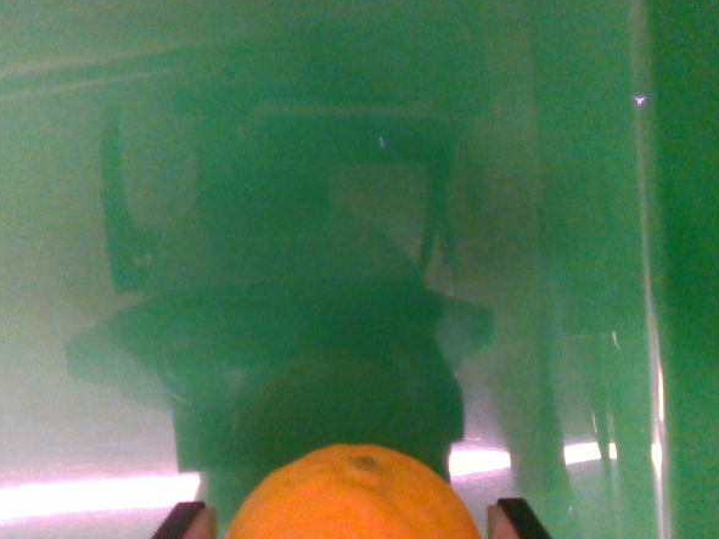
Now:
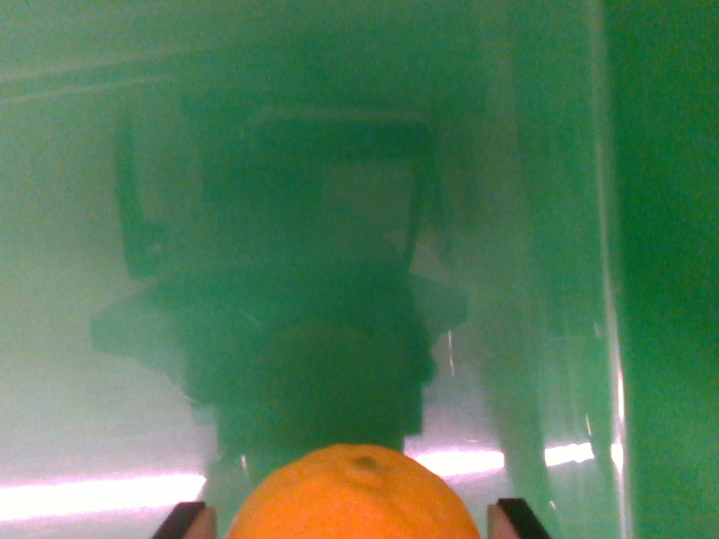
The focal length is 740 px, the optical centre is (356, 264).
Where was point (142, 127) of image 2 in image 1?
[132, 125]
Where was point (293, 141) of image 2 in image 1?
[297, 141]
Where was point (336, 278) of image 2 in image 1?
[343, 289]
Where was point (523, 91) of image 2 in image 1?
[548, 85]
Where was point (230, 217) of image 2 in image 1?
[228, 223]
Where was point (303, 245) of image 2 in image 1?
[308, 253]
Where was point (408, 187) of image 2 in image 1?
[422, 191]
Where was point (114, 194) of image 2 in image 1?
[102, 198]
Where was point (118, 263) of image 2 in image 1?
[106, 274]
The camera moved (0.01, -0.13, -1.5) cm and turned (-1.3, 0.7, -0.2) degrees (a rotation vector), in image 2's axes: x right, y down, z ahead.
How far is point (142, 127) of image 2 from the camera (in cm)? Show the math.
Same point in image 1: (132, 125)
Lens distortion: small
Without the rotation = (132, 125) rotated by (1.3, -0.7, 0.2) degrees = (122, 106)
Disparity in y = 106 - 127 = -21 px
Pixels from centre = 106 - 264 = -158 px
Depth = (focal length * move down - pixels from centre * move ahead) / disparity = (740 * (-0.13) - (-158) * (-1.5)) / (-21) = (-96.2 - 237) / (-21) = -333.2 / (-21) = 15.9 cm
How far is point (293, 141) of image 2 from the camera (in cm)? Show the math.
Same point in image 1: (297, 141)
Lens distortion: small
Without the rotation = (297, 141) rotated by (1.3, -0.7, 0.2) degrees = (288, 123)
Disparity in y = 123 - 141 = -18 px
Pixels from centre = 123 - 264 = -141 px
Depth = (focal length * move down - pixels from centre * move ahead) / disparity = (740 * (-0.13) - (-141) * (-1.5)) / (-18) = (-96.2 - 211.5) / (-18) = -307.7 / (-18) = 17.1 cm
